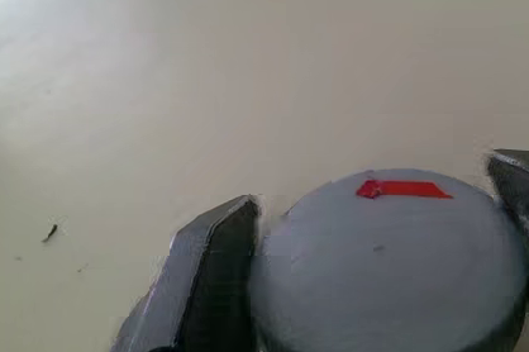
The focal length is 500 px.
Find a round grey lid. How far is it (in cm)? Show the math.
Pixel: (389, 276)
Edges: (251, 300), (528, 282)
Size in pixels = sqrt((528 - 251)^2 + (300 - 282)^2) = 278 px
Actual size ≈ 4.4 cm
Distance = focal length * actual size / size in pixels = 500 * 4.4 / 278 = 7.9 cm
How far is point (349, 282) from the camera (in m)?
0.079
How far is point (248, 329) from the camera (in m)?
0.083
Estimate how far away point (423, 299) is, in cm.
7.4
